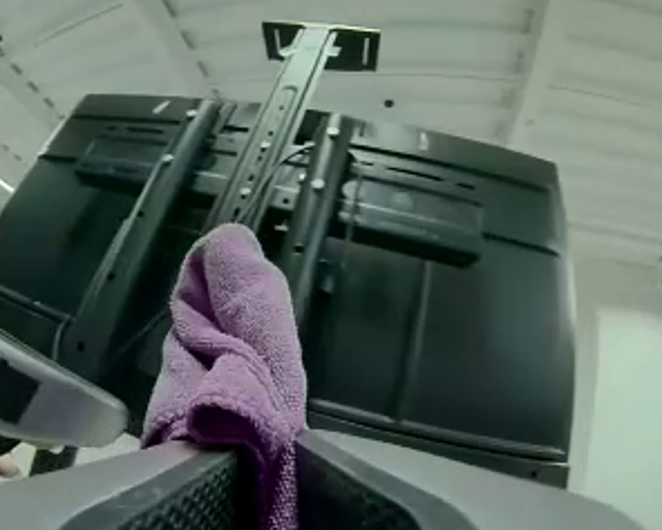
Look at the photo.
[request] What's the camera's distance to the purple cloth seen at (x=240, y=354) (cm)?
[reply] Depth: 10.5 cm.
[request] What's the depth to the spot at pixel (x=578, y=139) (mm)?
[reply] Roughly 1912 mm from the viewpoint.
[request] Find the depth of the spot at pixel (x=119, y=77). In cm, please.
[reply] The depth is 208.5 cm.
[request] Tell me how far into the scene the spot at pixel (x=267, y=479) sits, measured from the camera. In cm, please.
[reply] About 9.4 cm.
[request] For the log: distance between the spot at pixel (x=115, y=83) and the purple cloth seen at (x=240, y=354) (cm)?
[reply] Approximately 300.8 cm.
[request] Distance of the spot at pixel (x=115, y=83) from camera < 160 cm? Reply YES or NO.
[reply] NO
